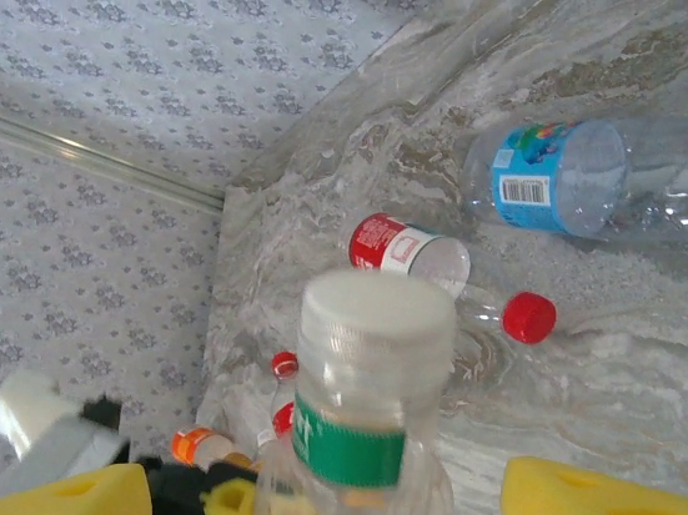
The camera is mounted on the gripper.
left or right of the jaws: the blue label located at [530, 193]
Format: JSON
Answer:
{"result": "right"}
